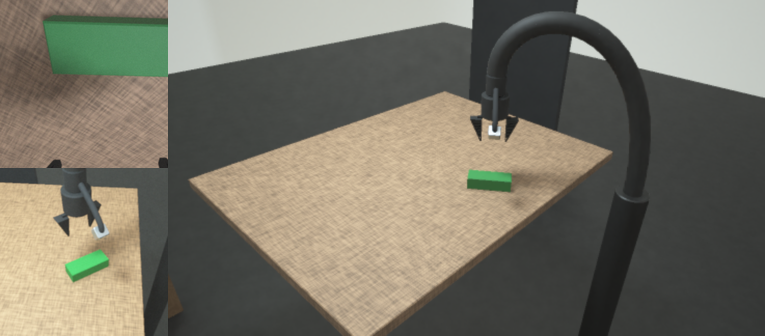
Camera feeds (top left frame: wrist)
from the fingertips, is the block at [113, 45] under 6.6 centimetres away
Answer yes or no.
no

